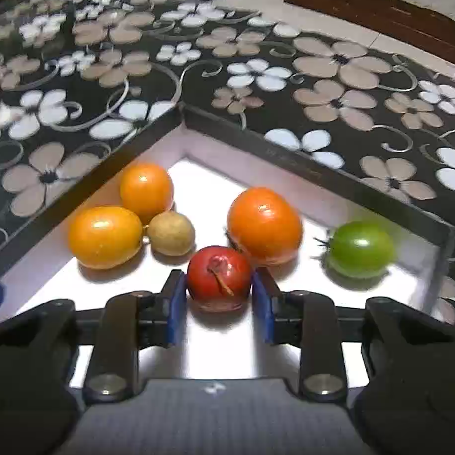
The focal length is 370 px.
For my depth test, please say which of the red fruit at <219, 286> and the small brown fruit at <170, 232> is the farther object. The small brown fruit lies farther out.
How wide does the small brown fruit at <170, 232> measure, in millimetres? I'd estimate 25 mm.
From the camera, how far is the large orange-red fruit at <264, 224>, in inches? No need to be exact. The camera is 7 in from the large orange-red fruit at <264, 224>.
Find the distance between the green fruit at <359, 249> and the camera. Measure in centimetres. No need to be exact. Roughly 17 cm.
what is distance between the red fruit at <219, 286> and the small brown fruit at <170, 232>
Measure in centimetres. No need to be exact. The distance is about 6 cm.
